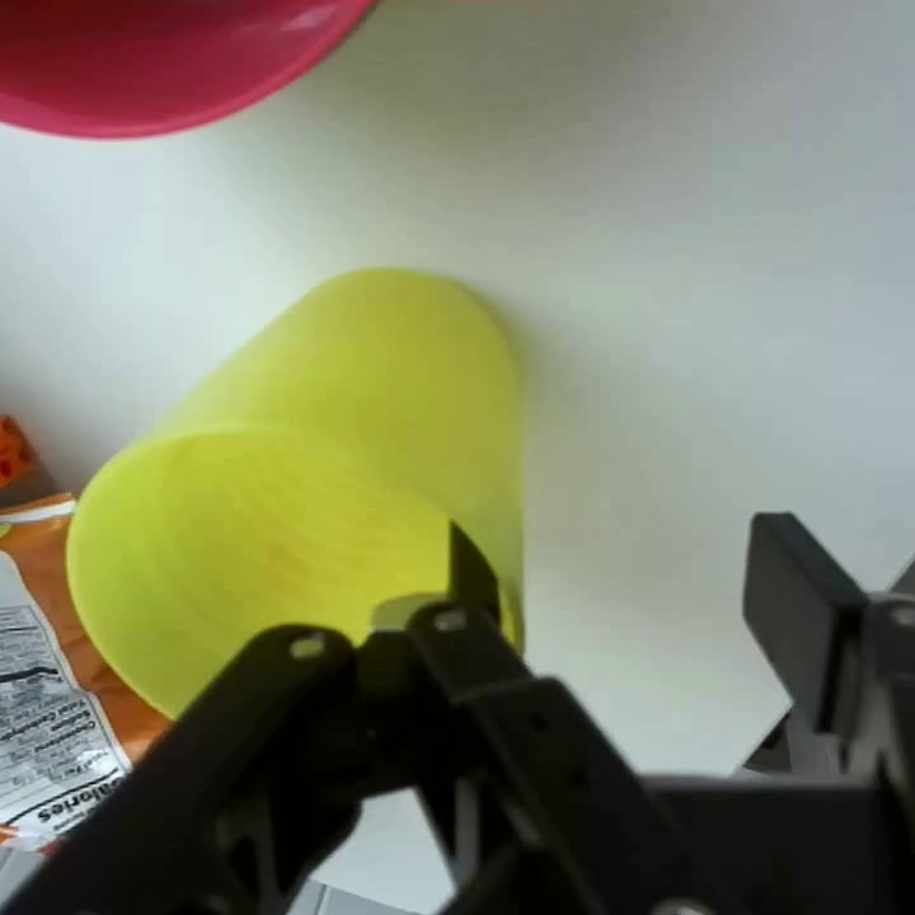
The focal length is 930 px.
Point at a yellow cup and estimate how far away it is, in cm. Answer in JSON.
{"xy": [270, 516], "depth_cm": 20.3}
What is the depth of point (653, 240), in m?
0.189
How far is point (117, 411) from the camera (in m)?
0.242
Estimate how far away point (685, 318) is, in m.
0.198
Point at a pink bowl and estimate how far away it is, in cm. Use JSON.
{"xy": [83, 67], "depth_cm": 15.5}
